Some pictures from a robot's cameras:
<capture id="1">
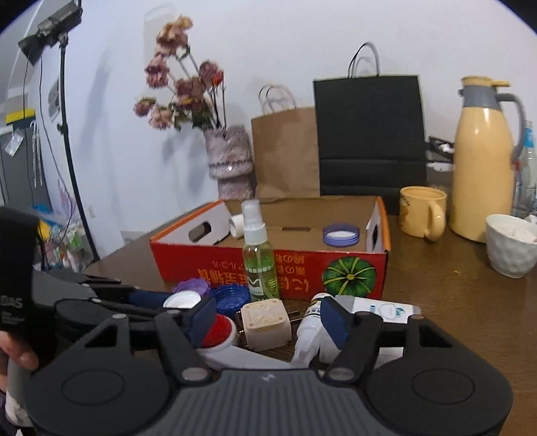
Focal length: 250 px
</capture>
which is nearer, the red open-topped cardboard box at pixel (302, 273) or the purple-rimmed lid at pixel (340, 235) The red open-topped cardboard box is nearer the lens.
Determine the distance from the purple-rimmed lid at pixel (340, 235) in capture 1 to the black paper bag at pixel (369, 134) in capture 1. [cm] My estimate is 25.2 cm.
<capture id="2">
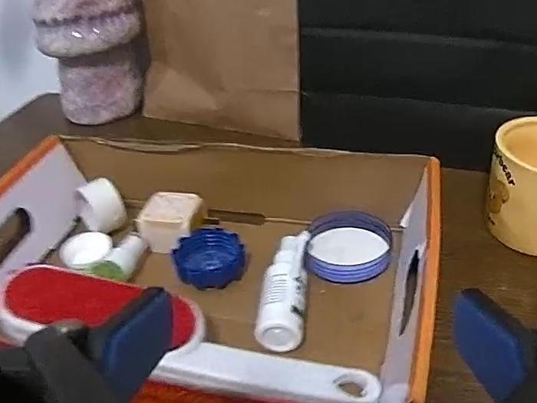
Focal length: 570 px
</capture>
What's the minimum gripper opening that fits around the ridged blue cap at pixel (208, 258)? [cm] 5.3 cm, roughly.
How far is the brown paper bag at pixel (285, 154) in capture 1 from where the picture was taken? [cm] That's 63.7 cm.
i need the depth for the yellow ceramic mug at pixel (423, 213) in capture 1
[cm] Approximately 38.1 cm.
